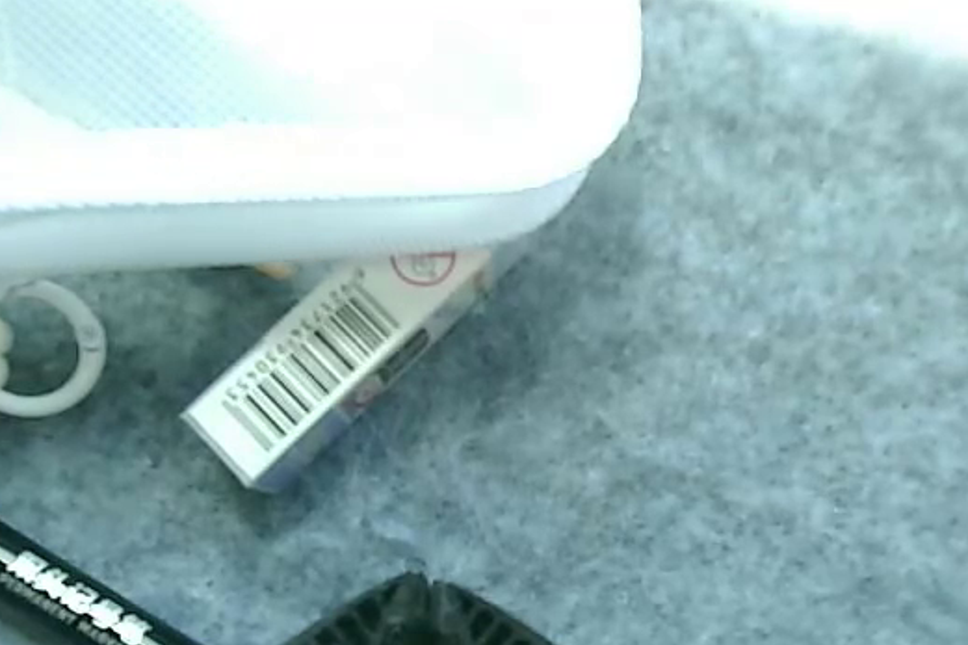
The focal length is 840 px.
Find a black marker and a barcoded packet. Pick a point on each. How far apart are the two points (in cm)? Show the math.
Black marker: at (45, 580), depth ≈ 12.8 cm
Barcoded packet: at (335, 367), depth ≈ 12.4 cm
Offset in the image plane ≈ 5.5 cm
Depth offset = 12.8 - 12.4 = 0.4 cm
Total distance = √(offset in the image plane² + depth offset²) = √(5.5² + 0.4²) = 5.5 cm
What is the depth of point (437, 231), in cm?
11.7
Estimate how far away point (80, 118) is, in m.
0.145
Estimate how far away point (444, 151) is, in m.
0.108
